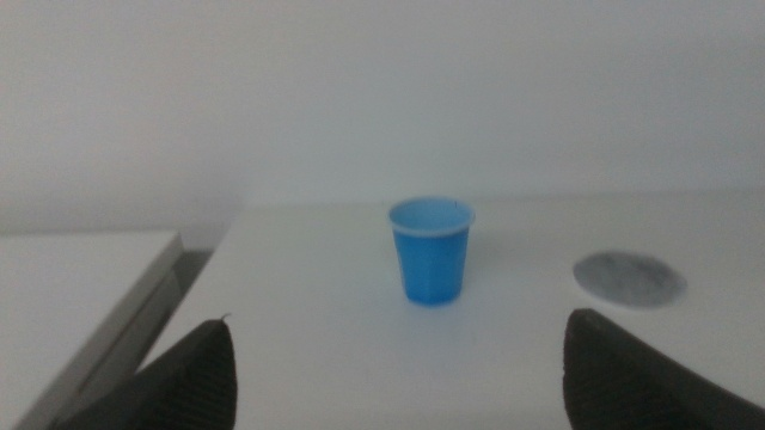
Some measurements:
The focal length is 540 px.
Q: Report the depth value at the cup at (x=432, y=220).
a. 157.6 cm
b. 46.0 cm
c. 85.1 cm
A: b. 46.0 cm
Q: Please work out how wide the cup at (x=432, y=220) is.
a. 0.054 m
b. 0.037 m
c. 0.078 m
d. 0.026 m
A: a. 0.054 m
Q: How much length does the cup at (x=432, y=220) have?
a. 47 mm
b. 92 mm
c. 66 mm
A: b. 92 mm
